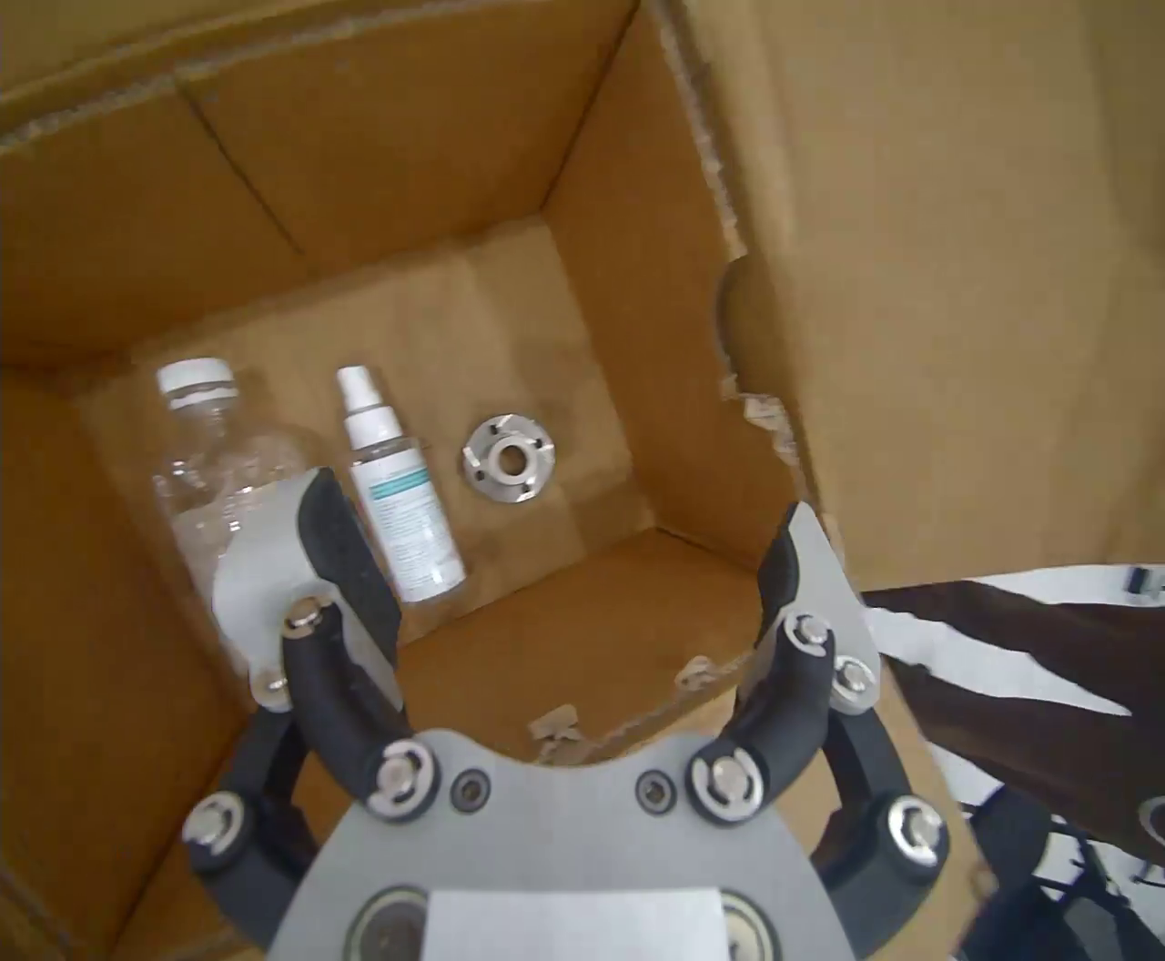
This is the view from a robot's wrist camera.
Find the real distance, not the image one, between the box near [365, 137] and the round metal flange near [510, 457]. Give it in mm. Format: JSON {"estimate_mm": 172}
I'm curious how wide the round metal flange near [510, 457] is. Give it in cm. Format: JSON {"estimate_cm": 5.6}
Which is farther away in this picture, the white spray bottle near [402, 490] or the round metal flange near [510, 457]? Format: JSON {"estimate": "round metal flange"}
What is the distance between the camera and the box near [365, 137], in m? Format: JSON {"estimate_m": 0.152}
